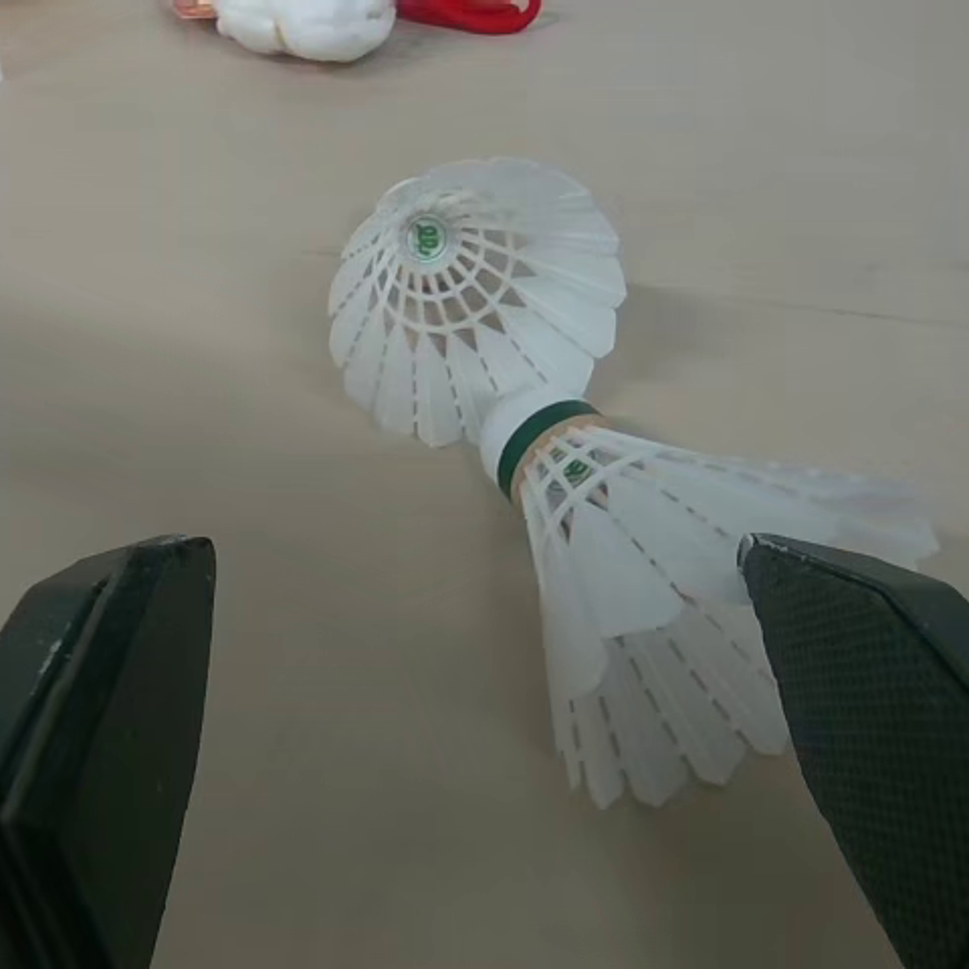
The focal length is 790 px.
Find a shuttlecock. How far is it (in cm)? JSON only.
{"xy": [481, 287], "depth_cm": 19.1}
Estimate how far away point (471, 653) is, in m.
0.14
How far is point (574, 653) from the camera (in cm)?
11.9
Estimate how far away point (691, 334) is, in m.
0.21
